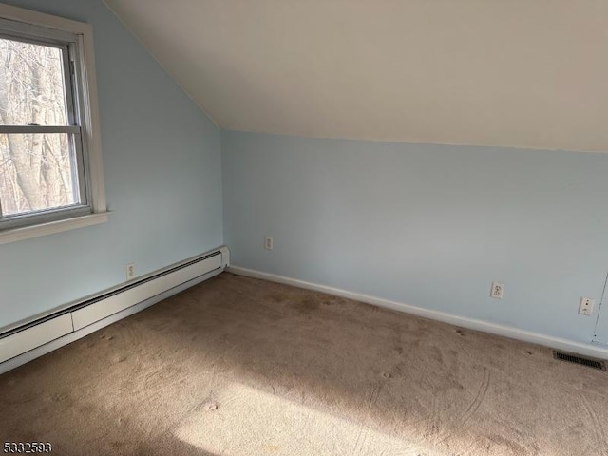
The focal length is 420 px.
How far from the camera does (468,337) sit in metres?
2.91

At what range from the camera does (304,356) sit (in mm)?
2629

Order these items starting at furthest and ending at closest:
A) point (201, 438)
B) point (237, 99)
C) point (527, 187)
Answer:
point (237, 99)
point (527, 187)
point (201, 438)

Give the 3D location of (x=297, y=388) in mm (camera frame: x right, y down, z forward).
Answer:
(-34, 885, 2326)

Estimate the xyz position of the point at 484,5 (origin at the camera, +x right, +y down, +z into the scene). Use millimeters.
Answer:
(760, -941, 1776)

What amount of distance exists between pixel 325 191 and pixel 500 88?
151cm

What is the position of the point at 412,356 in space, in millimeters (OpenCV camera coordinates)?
(687, 813, 2658)

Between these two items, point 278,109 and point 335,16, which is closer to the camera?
point 335,16

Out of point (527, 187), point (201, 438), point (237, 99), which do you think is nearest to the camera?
point (201, 438)

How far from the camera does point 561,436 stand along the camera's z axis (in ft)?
6.64

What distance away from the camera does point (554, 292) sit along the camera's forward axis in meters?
2.77

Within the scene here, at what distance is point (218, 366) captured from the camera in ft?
8.23

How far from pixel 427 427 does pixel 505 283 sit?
1301mm

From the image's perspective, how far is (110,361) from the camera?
8.25 feet

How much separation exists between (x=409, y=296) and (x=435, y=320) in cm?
25

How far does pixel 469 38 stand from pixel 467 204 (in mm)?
1229

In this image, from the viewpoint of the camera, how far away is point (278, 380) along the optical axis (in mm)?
2391

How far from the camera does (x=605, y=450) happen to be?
1.94 m

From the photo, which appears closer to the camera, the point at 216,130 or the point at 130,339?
the point at 130,339

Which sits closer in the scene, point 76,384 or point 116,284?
point 76,384

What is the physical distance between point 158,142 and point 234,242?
3.94 feet

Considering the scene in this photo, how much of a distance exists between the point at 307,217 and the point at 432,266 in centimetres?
108

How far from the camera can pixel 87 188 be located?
2.74m
